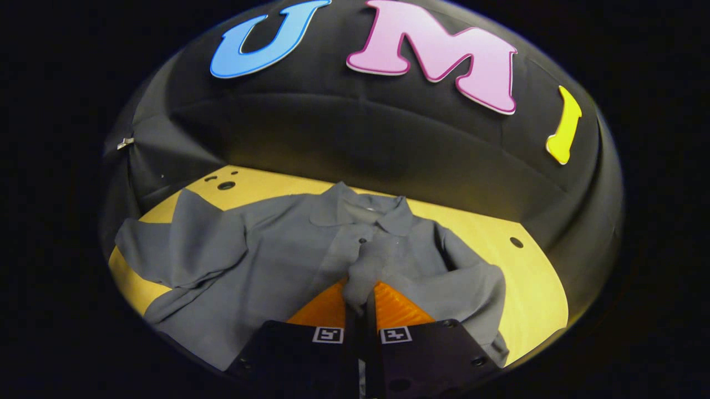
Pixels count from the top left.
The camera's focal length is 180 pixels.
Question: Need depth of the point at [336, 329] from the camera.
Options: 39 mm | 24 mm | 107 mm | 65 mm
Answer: 65 mm

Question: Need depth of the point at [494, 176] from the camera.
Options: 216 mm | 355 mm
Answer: 355 mm

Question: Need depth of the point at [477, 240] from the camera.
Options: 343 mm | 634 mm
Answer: 343 mm

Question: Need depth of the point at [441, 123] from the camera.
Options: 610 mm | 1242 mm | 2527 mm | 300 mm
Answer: 300 mm

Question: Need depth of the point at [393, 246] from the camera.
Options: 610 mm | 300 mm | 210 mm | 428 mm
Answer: 300 mm

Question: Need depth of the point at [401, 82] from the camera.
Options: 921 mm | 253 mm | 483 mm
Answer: 253 mm

